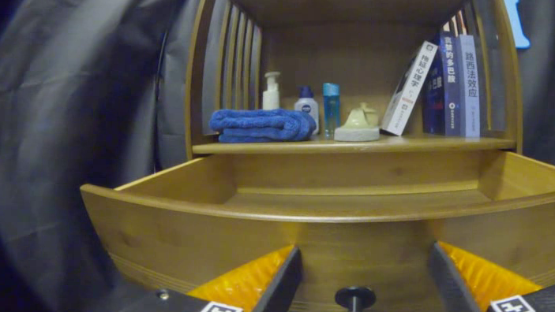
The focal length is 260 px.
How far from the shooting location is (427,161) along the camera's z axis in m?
0.407

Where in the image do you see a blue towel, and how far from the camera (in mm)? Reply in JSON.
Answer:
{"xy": [262, 125], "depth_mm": 429}

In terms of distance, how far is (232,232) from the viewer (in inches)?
6.18

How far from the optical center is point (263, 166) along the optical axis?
49.6 cm

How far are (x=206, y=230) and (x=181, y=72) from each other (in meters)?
0.757

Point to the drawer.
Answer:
[358,204]

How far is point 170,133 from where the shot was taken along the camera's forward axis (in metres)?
0.788

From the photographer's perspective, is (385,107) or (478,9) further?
(385,107)

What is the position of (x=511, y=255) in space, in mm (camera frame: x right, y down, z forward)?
(146, 81, 106)

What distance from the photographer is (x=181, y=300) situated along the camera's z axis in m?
0.083

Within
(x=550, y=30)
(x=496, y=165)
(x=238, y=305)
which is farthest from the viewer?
(x=550, y=30)

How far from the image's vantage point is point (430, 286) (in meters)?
0.126

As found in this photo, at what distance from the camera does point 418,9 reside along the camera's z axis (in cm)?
47.6

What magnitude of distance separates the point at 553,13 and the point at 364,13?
0.939 m

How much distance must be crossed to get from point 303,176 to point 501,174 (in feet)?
1.156

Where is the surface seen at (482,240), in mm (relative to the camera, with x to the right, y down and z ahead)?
(117, 62, 111)

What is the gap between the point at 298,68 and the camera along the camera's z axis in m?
0.695

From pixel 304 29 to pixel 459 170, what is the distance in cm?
60.4
